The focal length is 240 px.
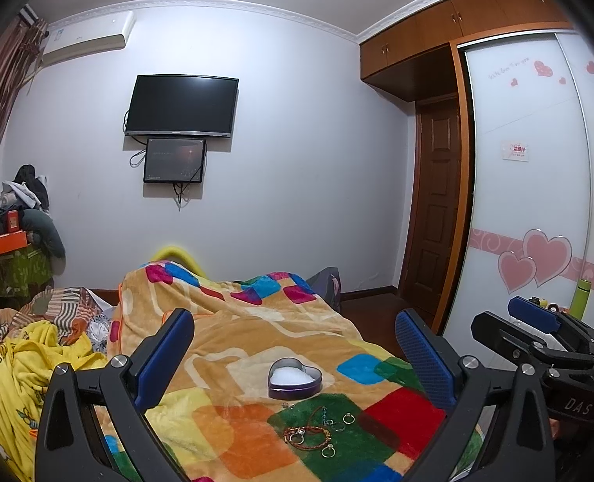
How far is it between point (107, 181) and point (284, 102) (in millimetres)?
1368

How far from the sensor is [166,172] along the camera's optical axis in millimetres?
1293

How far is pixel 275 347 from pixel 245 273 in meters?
1.265

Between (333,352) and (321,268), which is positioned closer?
(333,352)

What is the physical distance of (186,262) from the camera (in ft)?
4.897

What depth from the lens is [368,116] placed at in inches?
73.78

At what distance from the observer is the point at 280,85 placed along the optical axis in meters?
1.520

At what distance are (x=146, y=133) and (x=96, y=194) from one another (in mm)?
545

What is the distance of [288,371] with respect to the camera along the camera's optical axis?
0.419m

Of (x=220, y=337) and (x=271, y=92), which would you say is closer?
(x=220, y=337)

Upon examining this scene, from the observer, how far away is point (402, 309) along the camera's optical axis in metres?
2.022

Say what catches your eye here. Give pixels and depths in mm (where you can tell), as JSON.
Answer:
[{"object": "small blue chain", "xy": [324, 419]}, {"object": "blanket", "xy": [235, 342], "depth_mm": 492}, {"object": "TV", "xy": [182, 105], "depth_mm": 1233}, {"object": "red-orange braided bracelet", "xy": [305, 435]}, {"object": "purple heart-shaped tin", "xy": [294, 378], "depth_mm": 393}]

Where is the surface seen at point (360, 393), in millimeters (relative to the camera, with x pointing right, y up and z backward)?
(116, -276, -363)

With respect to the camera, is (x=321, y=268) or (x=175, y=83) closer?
(x=175, y=83)

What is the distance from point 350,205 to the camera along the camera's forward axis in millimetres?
1969

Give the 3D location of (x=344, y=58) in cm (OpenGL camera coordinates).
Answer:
(42.8, 163.2, -165.9)

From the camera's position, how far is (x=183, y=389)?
0.307 m

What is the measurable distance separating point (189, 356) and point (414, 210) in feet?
7.359
